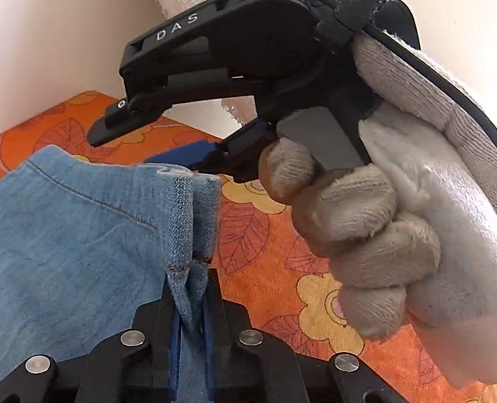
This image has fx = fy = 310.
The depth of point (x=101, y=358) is 62 mm.
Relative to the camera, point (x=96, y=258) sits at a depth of 179 mm.
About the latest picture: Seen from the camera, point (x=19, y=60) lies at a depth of 252 mm.
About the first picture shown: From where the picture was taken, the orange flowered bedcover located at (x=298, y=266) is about 224 mm away.
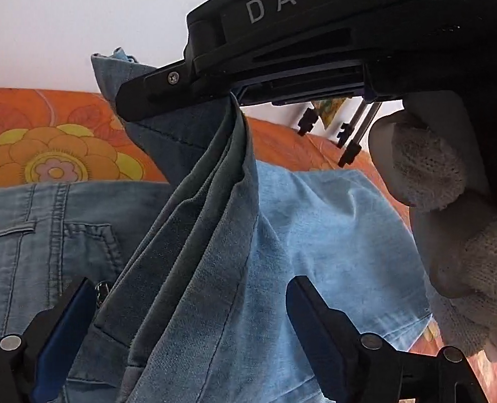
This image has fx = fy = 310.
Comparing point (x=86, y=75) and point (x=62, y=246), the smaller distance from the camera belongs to point (x=62, y=246).
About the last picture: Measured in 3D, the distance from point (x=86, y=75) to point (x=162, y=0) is 141 mm.
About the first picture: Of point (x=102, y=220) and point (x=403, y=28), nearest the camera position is point (x=403, y=28).
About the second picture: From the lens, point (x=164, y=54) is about 365 mm away.
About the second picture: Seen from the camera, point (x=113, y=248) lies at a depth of 187 mm.
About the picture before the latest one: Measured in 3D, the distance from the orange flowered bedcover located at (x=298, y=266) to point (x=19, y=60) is 361 mm.
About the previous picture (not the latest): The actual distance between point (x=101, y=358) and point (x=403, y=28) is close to 166 mm.
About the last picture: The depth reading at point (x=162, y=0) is 309 mm.
